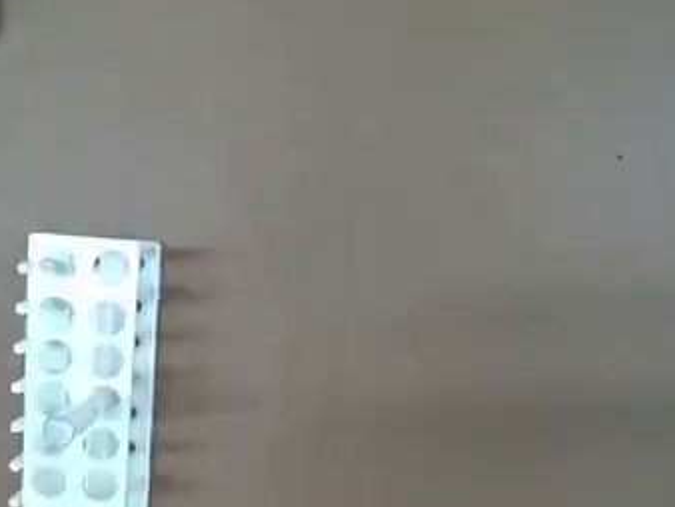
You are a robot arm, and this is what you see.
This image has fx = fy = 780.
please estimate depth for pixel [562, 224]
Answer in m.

It's roughly 0.610m from the lens.

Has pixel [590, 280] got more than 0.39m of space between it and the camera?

yes

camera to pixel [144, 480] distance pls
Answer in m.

That's 0.576m.

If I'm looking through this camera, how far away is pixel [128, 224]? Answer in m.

It's 0.586m away.

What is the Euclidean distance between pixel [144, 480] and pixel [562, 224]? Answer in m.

roughly 0.376m

